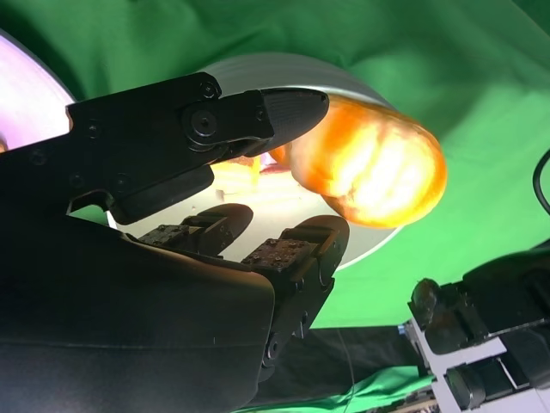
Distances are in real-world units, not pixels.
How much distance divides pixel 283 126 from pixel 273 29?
5.89 inches

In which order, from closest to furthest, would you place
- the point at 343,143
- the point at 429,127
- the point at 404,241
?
the point at 343,143 → the point at 429,127 → the point at 404,241

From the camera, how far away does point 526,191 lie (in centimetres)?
42.8

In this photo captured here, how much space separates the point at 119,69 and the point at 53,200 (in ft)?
0.612

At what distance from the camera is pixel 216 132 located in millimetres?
83

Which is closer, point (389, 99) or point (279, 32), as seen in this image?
point (279, 32)

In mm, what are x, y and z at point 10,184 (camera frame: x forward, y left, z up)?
(60, 49, 4)

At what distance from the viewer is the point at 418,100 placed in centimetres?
28.4

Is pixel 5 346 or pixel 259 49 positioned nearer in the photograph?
pixel 5 346

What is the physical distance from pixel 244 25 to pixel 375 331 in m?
1.084

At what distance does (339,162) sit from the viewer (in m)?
0.153

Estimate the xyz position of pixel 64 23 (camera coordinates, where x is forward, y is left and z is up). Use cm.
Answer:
(19.0, 12.5, 10.5)

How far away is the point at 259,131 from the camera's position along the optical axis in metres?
0.091

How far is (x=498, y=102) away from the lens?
11.94 inches

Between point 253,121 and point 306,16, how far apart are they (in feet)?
0.542

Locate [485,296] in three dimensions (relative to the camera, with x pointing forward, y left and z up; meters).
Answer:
(0.232, -0.144, -0.064)

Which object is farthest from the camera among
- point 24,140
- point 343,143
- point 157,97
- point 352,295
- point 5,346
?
point 352,295

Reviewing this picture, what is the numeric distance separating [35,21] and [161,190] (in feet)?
0.606

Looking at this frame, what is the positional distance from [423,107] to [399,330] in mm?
1019

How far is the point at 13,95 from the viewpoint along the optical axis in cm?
21.3

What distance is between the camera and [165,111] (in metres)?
0.078

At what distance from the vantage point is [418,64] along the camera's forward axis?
0.850 ft

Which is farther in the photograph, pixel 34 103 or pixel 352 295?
pixel 352 295
